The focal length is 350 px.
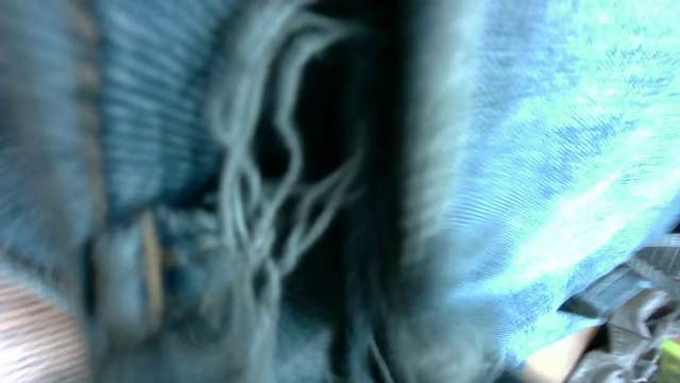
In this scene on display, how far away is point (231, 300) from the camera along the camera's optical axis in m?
0.089

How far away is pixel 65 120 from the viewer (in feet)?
0.197

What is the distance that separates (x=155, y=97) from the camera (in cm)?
6.7

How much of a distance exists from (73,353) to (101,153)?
0.046 metres

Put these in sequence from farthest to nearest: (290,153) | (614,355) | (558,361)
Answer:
(614,355), (558,361), (290,153)

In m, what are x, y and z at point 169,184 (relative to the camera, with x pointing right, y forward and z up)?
(-0.037, 0.074, 0.002)

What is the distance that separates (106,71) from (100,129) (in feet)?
0.035

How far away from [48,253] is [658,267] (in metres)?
0.309

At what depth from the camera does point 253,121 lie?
7.9cm

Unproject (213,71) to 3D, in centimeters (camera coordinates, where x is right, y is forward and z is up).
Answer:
(-2.6, 7.1, 2.5)

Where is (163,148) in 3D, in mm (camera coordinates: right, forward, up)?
(-37, 71, 9)

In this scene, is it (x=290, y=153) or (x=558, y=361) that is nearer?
(x=290, y=153)

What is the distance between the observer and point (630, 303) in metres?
0.407

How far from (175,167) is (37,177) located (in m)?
0.023

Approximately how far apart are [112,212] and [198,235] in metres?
0.018

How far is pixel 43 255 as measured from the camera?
66 millimetres

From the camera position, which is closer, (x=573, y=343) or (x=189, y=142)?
(x=189, y=142)

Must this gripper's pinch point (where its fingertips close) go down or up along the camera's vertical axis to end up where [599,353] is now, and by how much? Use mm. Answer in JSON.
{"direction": "down", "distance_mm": 172}

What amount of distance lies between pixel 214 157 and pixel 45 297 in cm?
4.3

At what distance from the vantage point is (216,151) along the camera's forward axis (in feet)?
0.253

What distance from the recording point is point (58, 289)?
0.069 m

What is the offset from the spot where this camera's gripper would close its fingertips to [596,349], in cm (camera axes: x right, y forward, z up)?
(33.1, 34.4, -16.9)

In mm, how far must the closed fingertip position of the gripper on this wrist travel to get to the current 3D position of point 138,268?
51

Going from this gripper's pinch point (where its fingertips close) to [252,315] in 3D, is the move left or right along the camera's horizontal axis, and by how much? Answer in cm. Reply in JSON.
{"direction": "left", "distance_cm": 2.4}

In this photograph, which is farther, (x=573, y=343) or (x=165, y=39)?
(x=573, y=343)

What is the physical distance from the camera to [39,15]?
2.08 inches

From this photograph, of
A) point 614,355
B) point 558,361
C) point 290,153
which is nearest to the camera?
point 290,153
